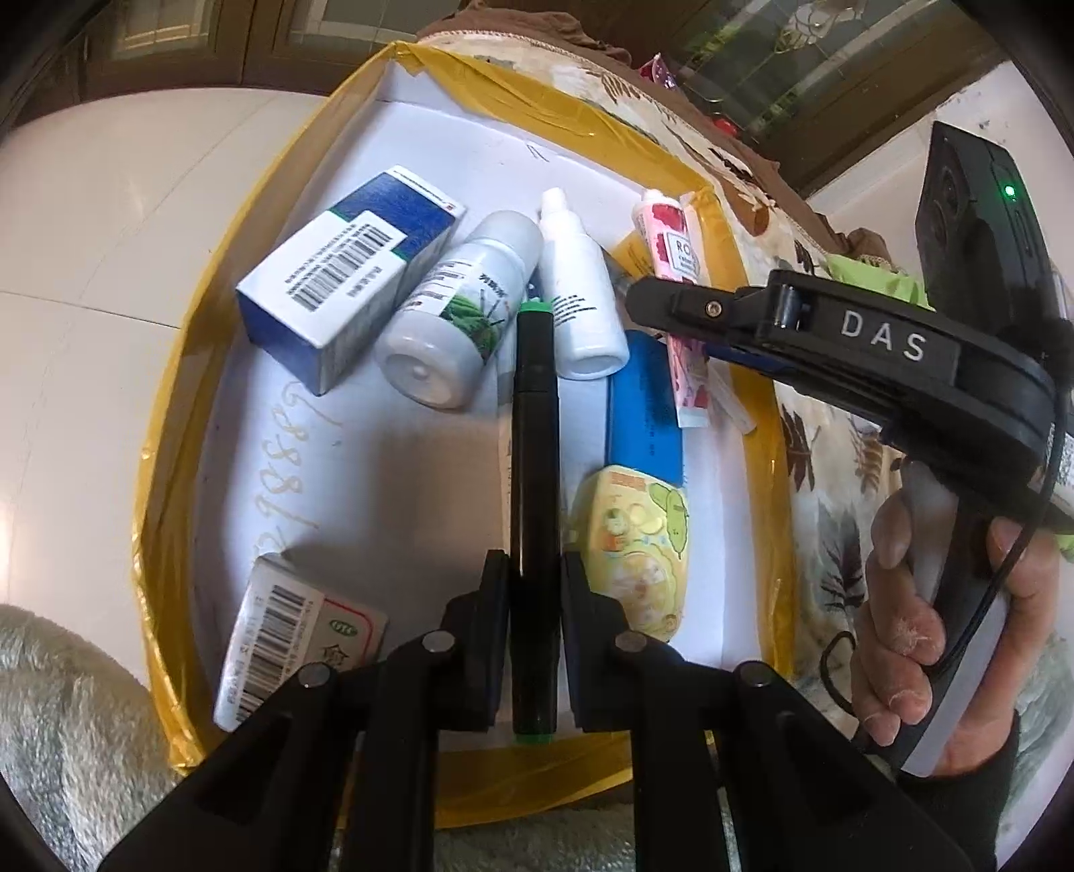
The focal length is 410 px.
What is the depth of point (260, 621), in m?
0.066
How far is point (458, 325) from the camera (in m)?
0.110
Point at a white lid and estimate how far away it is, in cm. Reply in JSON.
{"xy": [509, 228], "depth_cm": 13.4}
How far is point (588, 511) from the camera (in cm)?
13.4
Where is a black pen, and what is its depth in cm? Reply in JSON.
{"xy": [535, 407], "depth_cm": 12.6}
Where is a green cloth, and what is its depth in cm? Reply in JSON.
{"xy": [848, 270], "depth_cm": 40.6}
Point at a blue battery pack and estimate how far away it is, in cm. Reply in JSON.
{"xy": [643, 425], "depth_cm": 15.5}
